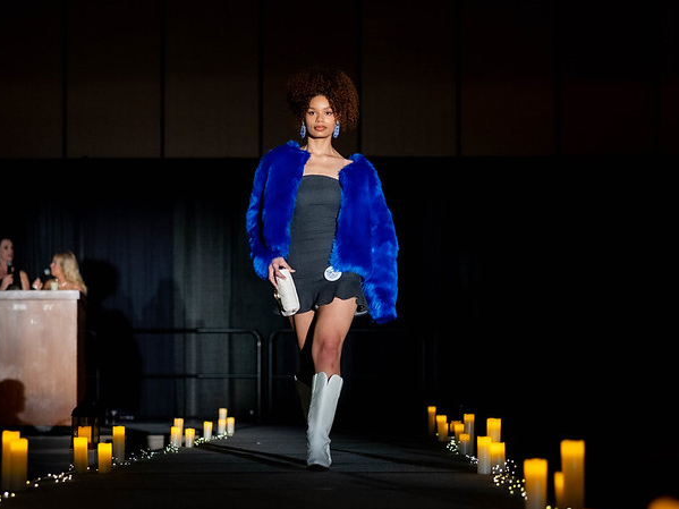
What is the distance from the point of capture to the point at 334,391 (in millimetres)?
4473

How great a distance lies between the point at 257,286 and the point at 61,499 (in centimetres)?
796

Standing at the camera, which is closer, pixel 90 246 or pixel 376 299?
pixel 376 299

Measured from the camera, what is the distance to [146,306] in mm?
11487

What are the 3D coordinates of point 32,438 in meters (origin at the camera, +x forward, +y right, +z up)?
(7.28, -2.04, -1.22)

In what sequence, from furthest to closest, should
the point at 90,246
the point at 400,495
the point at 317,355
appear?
the point at 90,246, the point at 317,355, the point at 400,495

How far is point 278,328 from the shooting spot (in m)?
11.4

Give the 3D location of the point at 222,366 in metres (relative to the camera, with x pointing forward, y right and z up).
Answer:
(11.38, -1.21, -1.16)

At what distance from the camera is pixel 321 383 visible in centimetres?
445

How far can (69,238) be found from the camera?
1144 centimetres

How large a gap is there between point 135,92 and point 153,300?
88.9 inches

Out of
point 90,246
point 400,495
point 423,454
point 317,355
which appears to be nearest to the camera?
point 400,495

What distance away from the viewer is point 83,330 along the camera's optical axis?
26.4 feet

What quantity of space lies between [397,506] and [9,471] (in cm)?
138

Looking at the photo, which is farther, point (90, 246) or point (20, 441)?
point (90, 246)

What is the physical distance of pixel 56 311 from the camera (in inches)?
304

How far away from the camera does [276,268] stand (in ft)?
15.0

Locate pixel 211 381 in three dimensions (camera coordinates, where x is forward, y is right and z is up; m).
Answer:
(11.42, -1.33, -1.32)

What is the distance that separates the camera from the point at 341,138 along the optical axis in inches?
467

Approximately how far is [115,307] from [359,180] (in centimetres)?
728

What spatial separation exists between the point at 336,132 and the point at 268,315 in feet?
22.3

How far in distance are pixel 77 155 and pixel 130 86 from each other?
3.07 feet
